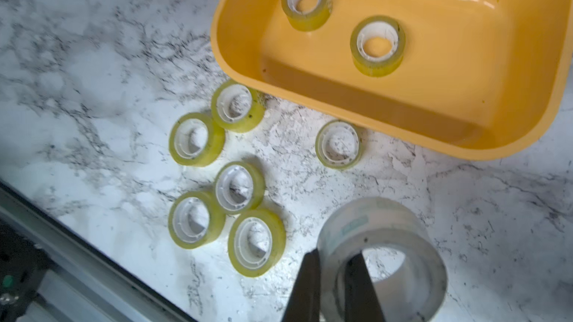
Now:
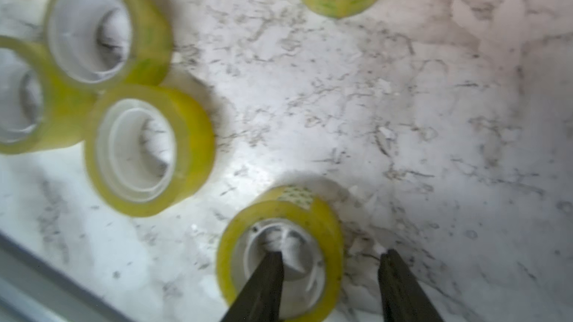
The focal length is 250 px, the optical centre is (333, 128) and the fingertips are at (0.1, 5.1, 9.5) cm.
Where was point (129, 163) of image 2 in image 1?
[245, 249]
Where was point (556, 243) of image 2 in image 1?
[463, 278]
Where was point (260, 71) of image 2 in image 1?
[307, 197]
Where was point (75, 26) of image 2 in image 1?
[224, 184]
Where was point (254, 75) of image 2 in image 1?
[304, 199]
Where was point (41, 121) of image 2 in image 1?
[207, 230]
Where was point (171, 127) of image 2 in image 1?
[269, 229]
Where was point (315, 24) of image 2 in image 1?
[332, 173]
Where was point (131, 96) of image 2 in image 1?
[251, 216]
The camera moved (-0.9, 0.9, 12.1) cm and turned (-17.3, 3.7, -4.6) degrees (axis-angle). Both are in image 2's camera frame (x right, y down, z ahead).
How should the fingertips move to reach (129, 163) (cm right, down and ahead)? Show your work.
Match in image 1: (245, 249)
Lens distortion: small
Without the rotation = (245, 249) rotated by (17.3, -3.7, 4.6) degrees = (229, 160)
Disparity in x = 229 - 129 = 100 px
Pixels from centre = 229 - 333 = -104 px
Depth = (focal length · move right - pixels from centre · move ahead) / disparity = (250 · (-0.9) - (-104) · 12.1) / 100 = (-225 - (-1258.4)) / 100 = 1033.4 / 100 = 10.3 cm
Right of the camera = (x - centre x) · depth / focal length = (129 - 333) · 10.3 / 250 = -8.4 cm
Down from the camera = (y - centre y) · depth / focal length = (163 - 128) · 10.3 / 250 = 1.4 cm
Offset = (right, down, depth) - fingertips = (-8.4, 1.4, 10.3) - (0.1, 5.1, 9.5) = (-8.5, -3.7, 0.8) cm
Between the fingers? no
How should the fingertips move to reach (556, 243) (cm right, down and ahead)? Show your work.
Match in image 1: (463, 278)
Lens distortion: small
Without the rotation = (463, 278) rotated by (17.3, -3.7, 4.6) degrees = (421, 194)
Disparity in x = 421 - 556 = -135 px
Pixels from centre = 421 - 333 = 88 px
Depth = (focal length · move right - pixels from centre · move ahead) / disparity = (250 · (-0.9) - 88 · 12.1) / (-135) = (-225 - 1064.8) / (-135) = -1289.8 / (-135) = 9.6 cm
Right of the camera ≈ 8.6 cm
Down from the camera ≈ 4.2 cm
Offset = (right, down, depth) - fingertips = (8.6, 4.2, 9.6) - (0.1, 5.1, 9.5) = (8.5, -0.9, 0.1) cm
Between the fingers? no
